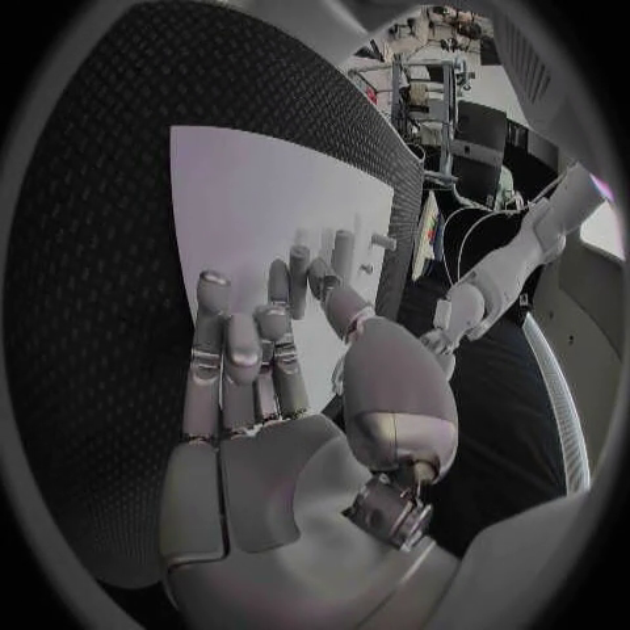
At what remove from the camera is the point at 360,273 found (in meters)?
0.294

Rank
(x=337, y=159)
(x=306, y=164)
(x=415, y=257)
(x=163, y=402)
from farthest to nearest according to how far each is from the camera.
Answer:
(x=415, y=257)
(x=337, y=159)
(x=306, y=164)
(x=163, y=402)

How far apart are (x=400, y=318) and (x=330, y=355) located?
1.512m

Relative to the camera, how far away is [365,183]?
22.6 cm

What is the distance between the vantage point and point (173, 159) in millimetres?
72

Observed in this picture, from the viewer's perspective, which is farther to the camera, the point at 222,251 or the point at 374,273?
the point at 374,273

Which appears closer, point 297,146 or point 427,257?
point 297,146

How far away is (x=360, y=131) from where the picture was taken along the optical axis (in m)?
0.189

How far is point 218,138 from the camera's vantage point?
0.086 meters

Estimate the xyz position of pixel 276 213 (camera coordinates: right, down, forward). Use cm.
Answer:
(-2.9, -6.9, 14.1)

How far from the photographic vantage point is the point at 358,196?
0.223m

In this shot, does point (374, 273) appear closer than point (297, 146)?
No

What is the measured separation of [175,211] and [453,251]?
8.271 feet

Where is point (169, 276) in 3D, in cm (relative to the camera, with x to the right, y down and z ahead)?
(-9.6, -2.1, 9.7)

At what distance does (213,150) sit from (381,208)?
285 millimetres

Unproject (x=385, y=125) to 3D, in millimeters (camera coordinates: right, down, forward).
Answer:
(133, -268, 229)

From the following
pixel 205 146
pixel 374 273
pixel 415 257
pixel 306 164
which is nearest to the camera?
pixel 205 146

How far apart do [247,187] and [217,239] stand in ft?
0.127

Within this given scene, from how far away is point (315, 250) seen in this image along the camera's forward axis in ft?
0.630

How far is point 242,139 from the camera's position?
0.320 feet

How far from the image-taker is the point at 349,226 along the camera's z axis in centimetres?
22.7

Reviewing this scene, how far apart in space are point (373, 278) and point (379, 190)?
143 mm

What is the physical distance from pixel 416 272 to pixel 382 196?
121.2 cm
